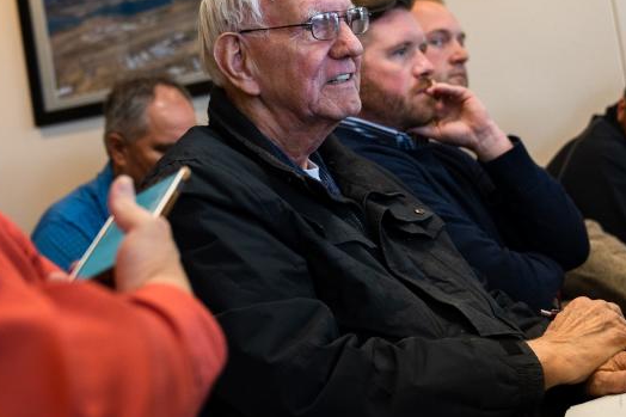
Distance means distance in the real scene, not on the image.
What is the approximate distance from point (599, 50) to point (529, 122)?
327mm

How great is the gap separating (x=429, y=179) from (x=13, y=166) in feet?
6.88

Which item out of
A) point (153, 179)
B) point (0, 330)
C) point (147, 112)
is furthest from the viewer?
point (147, 112)

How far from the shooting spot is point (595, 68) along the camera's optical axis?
10.9 ft

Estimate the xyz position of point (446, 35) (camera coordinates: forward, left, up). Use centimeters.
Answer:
(293, -39, 51)

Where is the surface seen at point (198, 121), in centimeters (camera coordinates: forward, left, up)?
(359, 41, 32)

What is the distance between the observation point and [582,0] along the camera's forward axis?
3312 millimetres

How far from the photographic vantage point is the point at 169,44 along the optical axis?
11.9 ft

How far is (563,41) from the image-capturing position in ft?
11.0

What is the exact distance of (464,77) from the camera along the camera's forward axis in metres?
3.00

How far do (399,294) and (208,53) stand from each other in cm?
63

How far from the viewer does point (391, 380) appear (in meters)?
1.43

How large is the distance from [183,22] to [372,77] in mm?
1366

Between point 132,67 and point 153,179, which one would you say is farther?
point 132,67

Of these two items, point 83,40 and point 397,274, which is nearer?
point 397,274

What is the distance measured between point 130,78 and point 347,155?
1.80 metres

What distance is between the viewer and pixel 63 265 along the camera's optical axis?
269cm

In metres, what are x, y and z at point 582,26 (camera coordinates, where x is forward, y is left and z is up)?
(3.32, -0.90, 0.61)

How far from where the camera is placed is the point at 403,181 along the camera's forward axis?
221 cm

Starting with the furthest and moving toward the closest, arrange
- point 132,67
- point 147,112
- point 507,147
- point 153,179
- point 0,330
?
1. point 132,67
2. point 147,112
3. point 507,147
4. point 153,179
5. point 0,330

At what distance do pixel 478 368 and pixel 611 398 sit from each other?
0.22 metres

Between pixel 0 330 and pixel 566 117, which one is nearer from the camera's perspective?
pixel 0 330

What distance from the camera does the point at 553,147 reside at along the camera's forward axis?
3390mm
